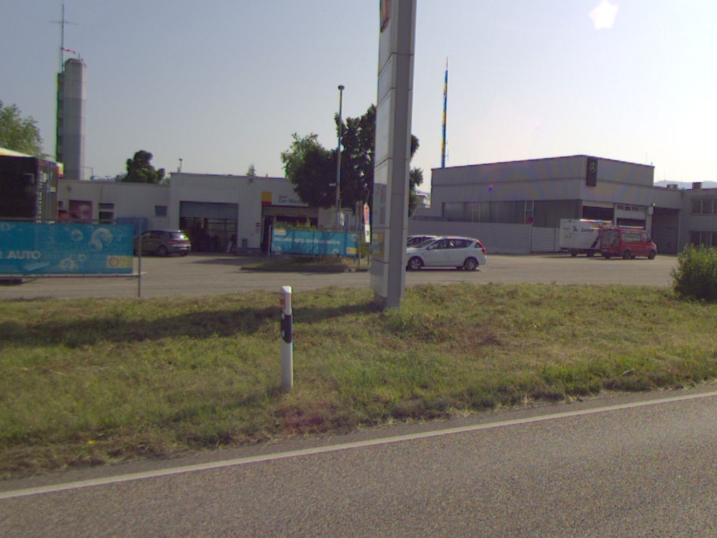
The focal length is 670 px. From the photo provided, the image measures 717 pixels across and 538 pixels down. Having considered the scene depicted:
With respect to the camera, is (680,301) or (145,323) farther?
(680,301)

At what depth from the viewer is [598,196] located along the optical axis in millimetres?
60101

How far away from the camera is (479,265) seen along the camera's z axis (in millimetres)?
31897

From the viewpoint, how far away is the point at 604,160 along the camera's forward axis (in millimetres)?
60176

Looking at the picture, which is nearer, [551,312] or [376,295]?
[551,312]

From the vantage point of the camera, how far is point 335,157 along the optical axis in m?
40.0

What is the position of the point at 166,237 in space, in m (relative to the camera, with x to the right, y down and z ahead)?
(-10.61, -1.71, 39.21)

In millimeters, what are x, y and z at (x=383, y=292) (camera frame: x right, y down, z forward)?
(472, 413, 12352)

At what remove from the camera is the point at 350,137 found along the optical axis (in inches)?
1658

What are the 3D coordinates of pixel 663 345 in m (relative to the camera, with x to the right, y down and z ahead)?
(4.17, 1.01, 8.80)

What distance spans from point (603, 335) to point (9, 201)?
19.7 metres

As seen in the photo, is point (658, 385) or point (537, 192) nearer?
point (658, 385)

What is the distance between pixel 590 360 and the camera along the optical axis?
25.9 ft

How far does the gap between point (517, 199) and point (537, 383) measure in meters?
60.3

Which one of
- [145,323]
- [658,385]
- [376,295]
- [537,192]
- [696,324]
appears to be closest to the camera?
[658,385]

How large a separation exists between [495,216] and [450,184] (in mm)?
8283

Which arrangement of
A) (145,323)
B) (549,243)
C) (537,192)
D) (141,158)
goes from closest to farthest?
(145,323) < (549,243) < (537,192) < (141,158)

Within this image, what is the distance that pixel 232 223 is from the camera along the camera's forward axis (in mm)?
55587

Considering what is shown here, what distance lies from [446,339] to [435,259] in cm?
2159

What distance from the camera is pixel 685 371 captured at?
25.9ft

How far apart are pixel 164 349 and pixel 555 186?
56689mm

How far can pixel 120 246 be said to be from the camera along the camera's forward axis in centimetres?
1475

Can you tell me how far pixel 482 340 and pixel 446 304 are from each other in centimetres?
387
